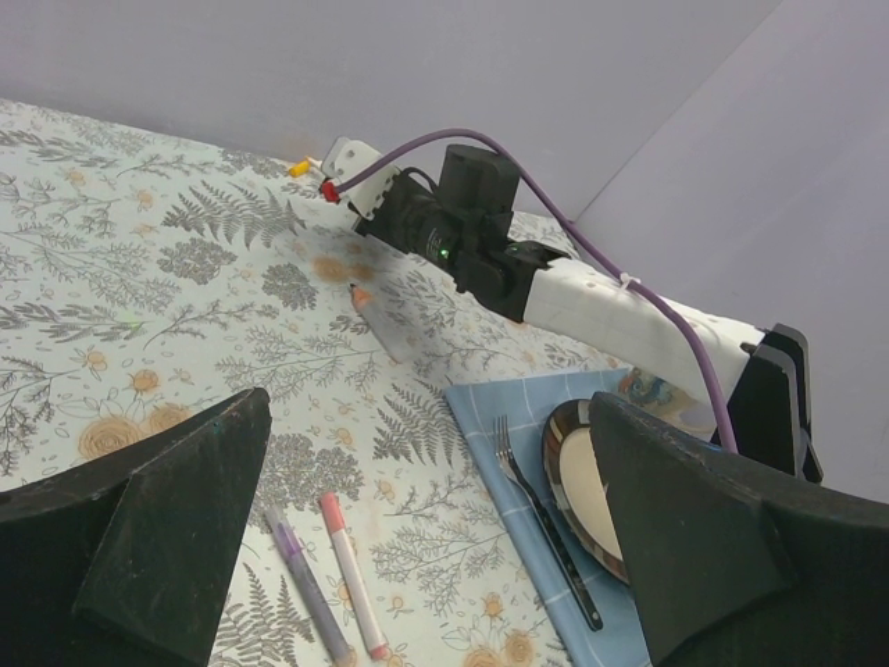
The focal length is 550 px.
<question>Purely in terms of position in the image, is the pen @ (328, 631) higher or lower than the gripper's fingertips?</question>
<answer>lower</answer>
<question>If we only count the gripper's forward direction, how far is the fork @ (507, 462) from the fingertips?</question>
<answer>about 17.7 centimetres</answer>
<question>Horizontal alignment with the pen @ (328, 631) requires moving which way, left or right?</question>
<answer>left</answer>
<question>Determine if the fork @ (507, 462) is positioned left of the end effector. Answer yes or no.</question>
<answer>no</answer>
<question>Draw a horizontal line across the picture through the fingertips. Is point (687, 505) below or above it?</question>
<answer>below</answer>
